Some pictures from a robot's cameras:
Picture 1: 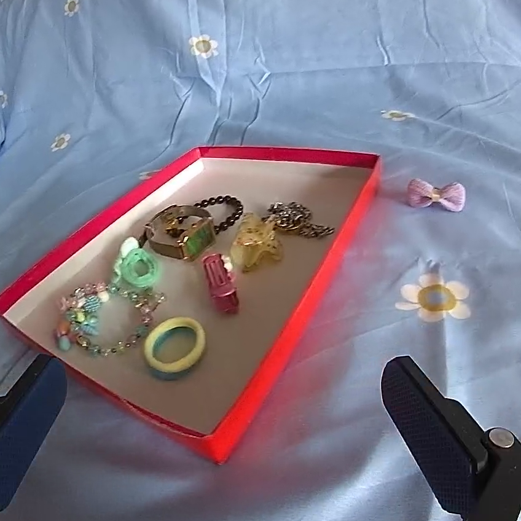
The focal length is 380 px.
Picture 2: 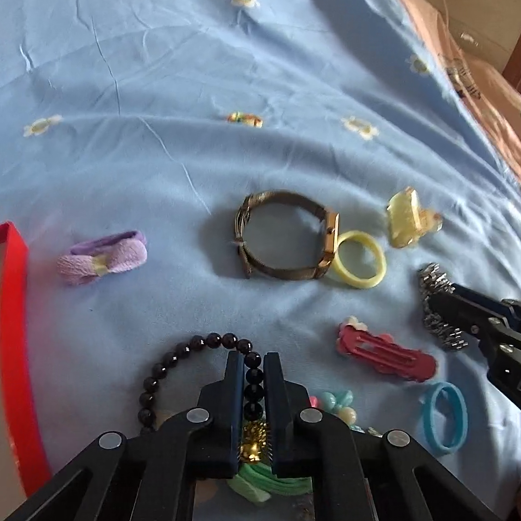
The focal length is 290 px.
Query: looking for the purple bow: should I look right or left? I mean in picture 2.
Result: left
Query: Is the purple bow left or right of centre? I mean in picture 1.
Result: right
